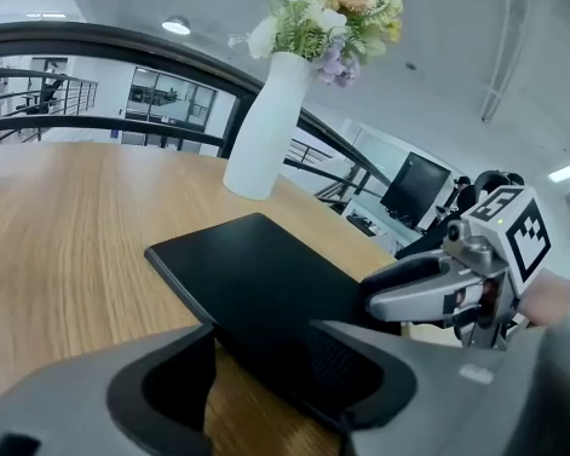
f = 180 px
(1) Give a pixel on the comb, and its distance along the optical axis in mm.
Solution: Not visible
(2) For the log: distance between the spot at (216, 258) and the spot at (413, 133)?
Solution: About 4764 millimeters
(3) Need the farther of the spot at (206, 328) and the spot at (241, 75) from the camera.
Solution: The spot at (241, 75)
